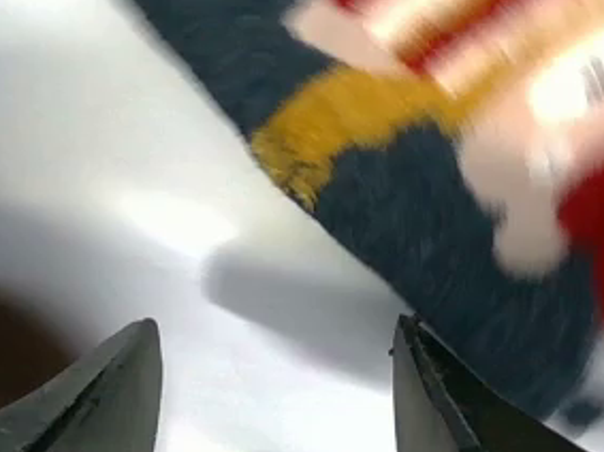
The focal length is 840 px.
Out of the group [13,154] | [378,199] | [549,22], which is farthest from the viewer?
[13,154]

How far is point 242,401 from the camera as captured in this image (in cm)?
17.1

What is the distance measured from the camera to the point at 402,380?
13.3 cm

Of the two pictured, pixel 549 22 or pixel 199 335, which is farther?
pixel 199 335

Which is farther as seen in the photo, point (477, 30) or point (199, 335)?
point (199, 335)

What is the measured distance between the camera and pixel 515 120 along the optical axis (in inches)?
4.81

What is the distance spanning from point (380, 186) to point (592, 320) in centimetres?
4.0

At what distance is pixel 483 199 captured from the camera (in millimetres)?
129

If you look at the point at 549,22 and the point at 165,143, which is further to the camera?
the point at 165,143

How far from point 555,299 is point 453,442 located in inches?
1.98

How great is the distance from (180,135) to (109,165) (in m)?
0.017

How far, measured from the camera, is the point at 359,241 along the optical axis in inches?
5.59

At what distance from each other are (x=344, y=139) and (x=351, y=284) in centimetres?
2.9

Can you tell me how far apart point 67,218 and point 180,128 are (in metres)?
0.035

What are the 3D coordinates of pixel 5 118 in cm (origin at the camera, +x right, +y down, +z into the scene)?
(-5.6, -2.0, 16.0)

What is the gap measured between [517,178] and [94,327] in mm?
95

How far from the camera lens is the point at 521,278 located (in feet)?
0.438

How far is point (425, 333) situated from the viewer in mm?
137

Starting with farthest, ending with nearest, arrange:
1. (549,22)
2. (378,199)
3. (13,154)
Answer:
(13,154) → (378,199) → (549,22)

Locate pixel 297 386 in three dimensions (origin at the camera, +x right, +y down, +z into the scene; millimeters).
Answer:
(-1, 32, 164)

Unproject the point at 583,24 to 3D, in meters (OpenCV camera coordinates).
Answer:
(0.038, -0.027, 0.114)

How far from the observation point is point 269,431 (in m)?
0.172

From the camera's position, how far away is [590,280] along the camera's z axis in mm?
130
